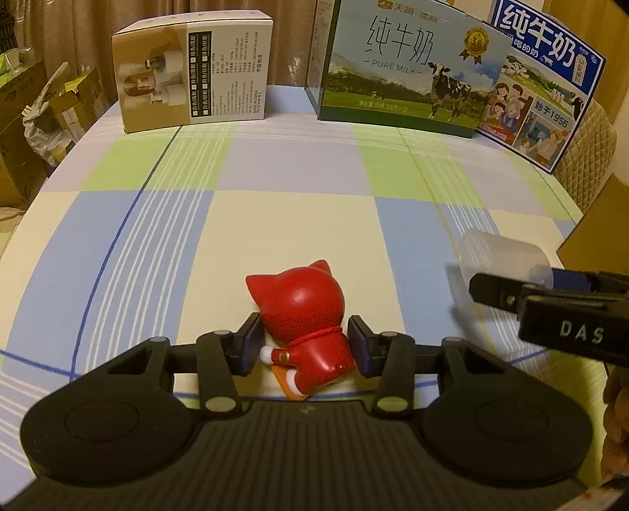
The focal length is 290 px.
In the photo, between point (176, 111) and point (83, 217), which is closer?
point (83, 217)

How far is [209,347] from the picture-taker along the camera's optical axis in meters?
0.092

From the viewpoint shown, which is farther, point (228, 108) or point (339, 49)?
point (228, 108)

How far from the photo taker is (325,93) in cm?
32.8

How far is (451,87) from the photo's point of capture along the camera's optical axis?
13.21 inches

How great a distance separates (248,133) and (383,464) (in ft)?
1.093

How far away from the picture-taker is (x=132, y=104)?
0.873 ft

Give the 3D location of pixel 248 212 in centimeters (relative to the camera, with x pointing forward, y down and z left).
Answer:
(23.4, -3.1, 4.8)

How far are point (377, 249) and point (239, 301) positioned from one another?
113mm

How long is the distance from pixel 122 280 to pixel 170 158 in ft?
0.489

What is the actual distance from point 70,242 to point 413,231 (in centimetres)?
29.7

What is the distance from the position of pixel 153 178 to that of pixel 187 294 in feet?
0.450

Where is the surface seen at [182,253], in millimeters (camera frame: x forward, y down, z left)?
(200, 2, 91)

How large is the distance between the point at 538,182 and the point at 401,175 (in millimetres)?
299

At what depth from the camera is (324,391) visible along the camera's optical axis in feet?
0.497

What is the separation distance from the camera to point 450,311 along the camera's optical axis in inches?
7.76

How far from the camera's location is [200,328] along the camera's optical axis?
167mm

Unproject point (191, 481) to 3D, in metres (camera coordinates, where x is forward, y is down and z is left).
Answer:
(0.037, 0.041, 0.020)

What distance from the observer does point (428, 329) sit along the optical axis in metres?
0.186

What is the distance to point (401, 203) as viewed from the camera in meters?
0.268

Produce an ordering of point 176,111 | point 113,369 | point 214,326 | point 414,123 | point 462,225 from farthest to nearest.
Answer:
point 414,123 > point 176,111 > point 462,225 > point 214,326 > point 113,369

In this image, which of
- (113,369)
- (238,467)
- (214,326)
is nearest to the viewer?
(238,467)

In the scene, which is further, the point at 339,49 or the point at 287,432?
the point at 339,49
